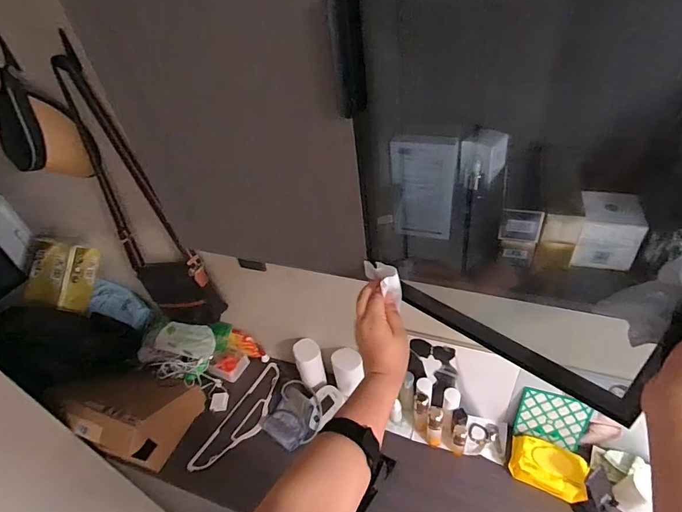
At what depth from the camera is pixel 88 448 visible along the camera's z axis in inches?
48.03

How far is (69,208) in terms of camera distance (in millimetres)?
1314

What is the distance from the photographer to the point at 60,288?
134.5 centimetres

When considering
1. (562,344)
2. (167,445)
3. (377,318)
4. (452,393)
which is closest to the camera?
(377,318)

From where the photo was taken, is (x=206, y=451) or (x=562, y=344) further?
(x=206, y=451)

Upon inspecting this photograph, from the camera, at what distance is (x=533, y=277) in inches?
23.77

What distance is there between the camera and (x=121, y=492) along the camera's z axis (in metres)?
1.239

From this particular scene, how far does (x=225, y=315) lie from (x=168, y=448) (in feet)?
1.465

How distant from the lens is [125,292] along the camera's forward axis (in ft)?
4.956

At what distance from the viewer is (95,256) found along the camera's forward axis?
140.2 centimetres

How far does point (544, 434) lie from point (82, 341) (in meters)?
1.485

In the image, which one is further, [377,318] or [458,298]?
[458,298]

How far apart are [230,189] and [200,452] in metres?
0.857

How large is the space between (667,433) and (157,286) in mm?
1421

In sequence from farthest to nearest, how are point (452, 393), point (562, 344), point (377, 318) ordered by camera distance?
point (452, 393)
point (562, 344)
point (377, 318)

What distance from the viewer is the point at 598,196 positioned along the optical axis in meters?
0.540

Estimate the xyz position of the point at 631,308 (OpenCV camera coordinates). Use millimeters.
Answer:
(266, 48, 352)

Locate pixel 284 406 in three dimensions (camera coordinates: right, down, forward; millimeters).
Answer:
(-194, 521, 1387)

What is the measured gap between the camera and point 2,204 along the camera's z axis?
1475 millimetres

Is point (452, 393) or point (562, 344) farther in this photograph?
point (452, 393)

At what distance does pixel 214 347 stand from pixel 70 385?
444 mm

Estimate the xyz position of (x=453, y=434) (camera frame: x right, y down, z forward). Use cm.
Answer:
(33.2, 52.2, 114.7)

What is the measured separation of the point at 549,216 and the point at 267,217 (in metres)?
0.919
